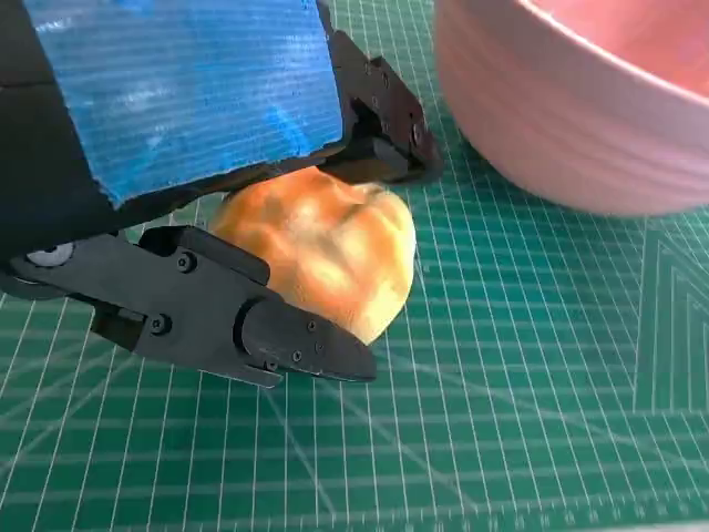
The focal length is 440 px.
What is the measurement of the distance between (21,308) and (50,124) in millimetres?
123

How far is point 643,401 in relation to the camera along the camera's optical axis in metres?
0.179

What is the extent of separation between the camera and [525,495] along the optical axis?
14.8 cm

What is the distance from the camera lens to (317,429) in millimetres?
144

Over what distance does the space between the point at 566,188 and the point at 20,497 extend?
0.214 metres

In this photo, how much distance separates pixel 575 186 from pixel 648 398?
0.094m

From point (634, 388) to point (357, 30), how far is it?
10.10 inches

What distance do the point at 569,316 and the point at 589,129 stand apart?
3.34 inches

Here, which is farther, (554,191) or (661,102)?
(554,191)

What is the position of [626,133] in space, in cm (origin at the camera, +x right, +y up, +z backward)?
(8.9, 4.4, -14.0)

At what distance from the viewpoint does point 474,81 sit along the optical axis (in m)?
0.177

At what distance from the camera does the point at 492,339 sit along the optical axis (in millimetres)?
178

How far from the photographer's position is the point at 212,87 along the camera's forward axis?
0.201 ft

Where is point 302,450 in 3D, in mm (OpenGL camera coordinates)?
(-16, -59, -140)

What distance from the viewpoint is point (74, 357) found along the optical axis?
139 mm

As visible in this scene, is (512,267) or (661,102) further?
(512,267)

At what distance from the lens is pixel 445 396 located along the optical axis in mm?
161

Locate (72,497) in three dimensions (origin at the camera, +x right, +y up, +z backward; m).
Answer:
(-0.078, -0.064, -0.120)

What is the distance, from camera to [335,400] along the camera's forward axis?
0.151 metres

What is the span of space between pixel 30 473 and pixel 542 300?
0.195 meters

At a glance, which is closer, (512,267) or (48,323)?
(48,323)
